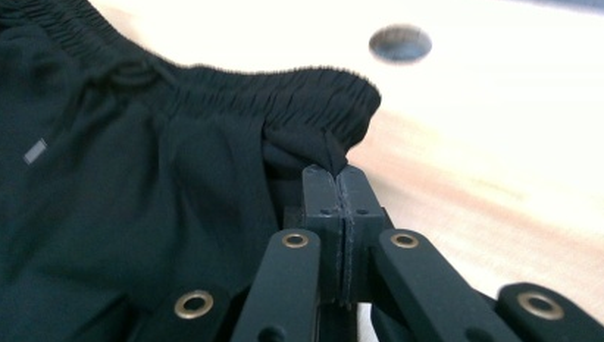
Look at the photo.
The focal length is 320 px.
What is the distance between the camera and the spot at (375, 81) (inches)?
About 9.5 inches.
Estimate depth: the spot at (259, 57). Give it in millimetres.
About 277 millimetres.
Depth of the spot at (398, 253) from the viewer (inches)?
About 2.6 inches.
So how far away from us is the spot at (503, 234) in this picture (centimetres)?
About 17.1 centimetres.
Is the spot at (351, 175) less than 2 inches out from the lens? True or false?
False.
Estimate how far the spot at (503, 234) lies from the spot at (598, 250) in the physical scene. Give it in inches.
About 1.7 inches.
